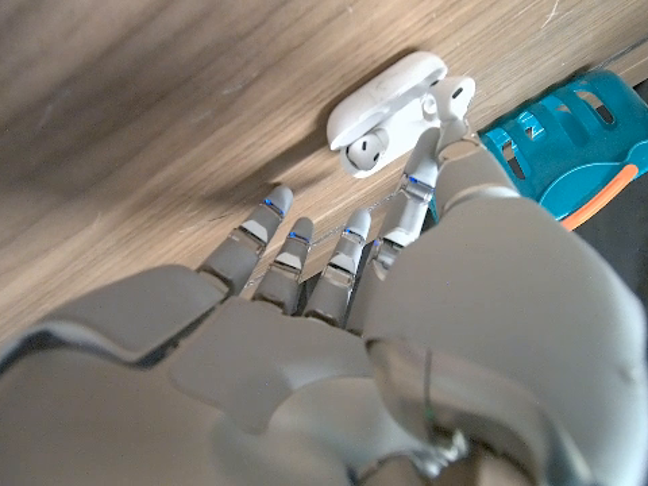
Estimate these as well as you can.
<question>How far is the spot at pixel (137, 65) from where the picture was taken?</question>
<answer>8.6 centimeters.</answer>
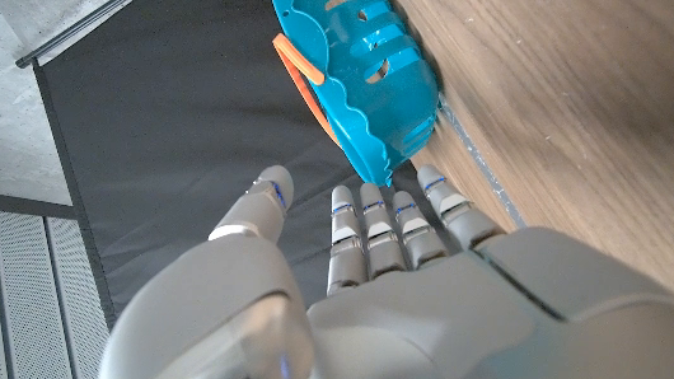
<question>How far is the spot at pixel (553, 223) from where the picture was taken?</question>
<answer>19.9 centimeters.</answer>
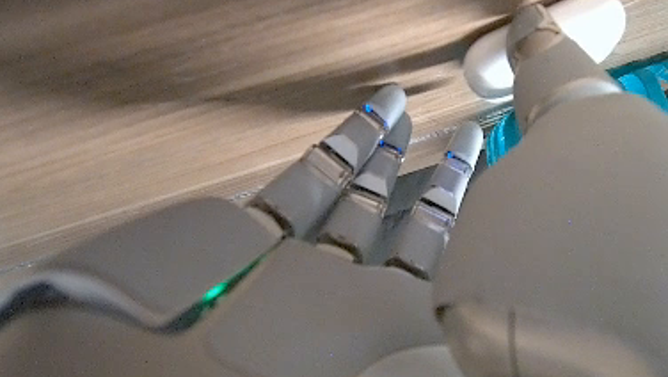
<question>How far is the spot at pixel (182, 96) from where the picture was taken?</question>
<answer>13.6 centimeters.</answer>
